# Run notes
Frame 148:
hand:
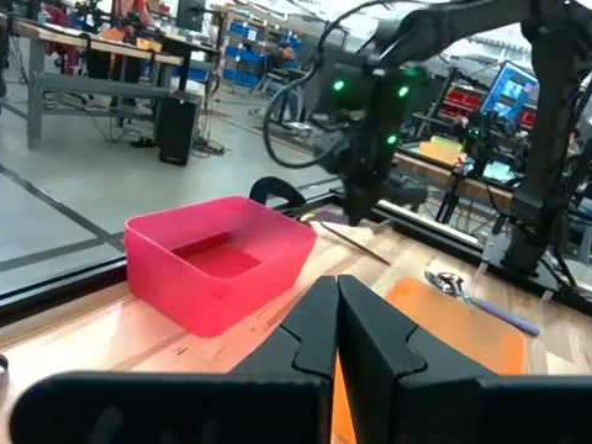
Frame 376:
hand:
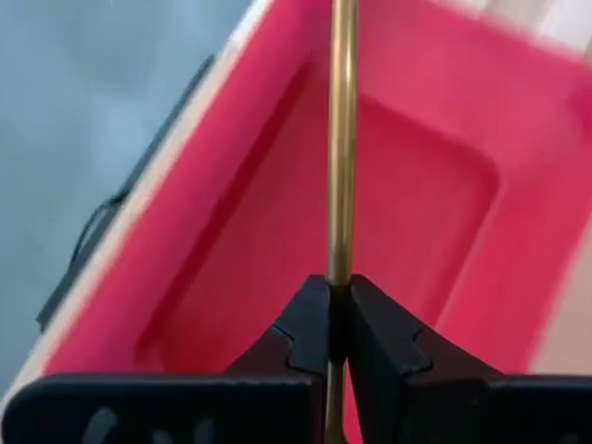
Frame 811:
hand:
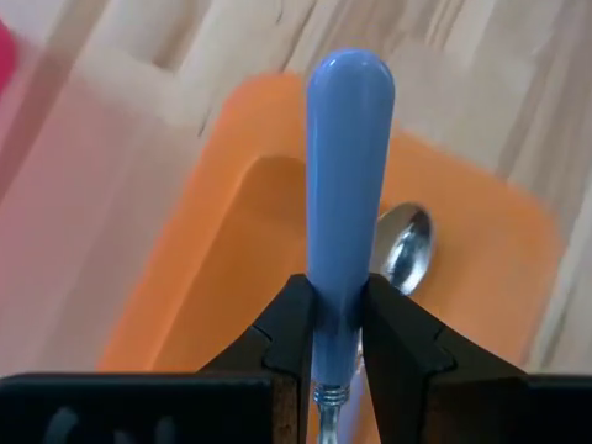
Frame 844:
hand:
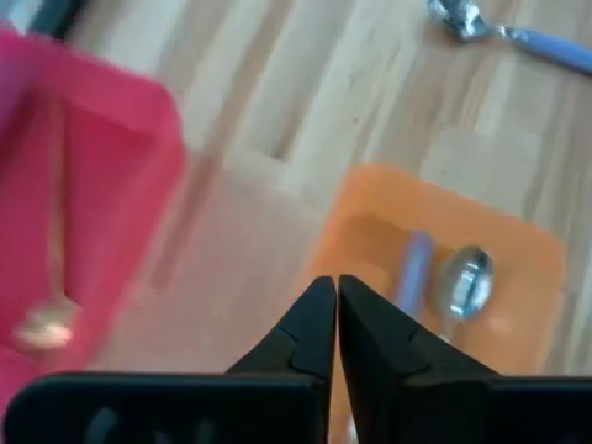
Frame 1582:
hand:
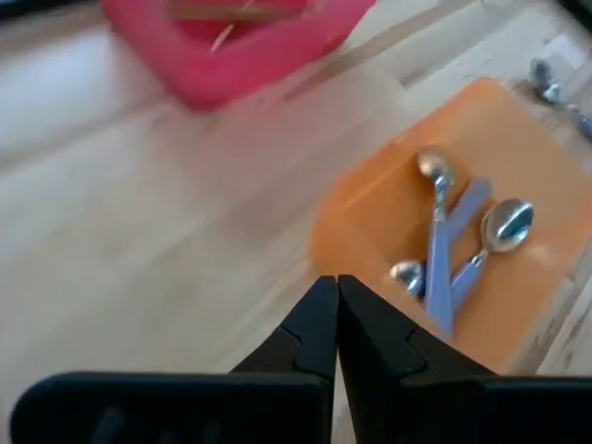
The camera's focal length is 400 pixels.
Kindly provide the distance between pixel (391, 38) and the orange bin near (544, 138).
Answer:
0.17 m
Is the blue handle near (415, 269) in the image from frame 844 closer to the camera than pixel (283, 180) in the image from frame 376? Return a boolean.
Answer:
False
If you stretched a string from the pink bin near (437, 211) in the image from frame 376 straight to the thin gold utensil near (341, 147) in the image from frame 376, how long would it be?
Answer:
0.10 m
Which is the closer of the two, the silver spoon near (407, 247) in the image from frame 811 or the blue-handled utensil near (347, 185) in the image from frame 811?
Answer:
The blue-handled utensil
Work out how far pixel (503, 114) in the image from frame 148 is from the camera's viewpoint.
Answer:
1.76 m
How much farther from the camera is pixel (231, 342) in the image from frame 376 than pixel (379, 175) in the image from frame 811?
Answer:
0.09 m
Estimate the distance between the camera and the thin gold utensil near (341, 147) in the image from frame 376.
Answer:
0.09 m
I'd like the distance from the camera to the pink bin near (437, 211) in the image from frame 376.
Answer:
0.18 m
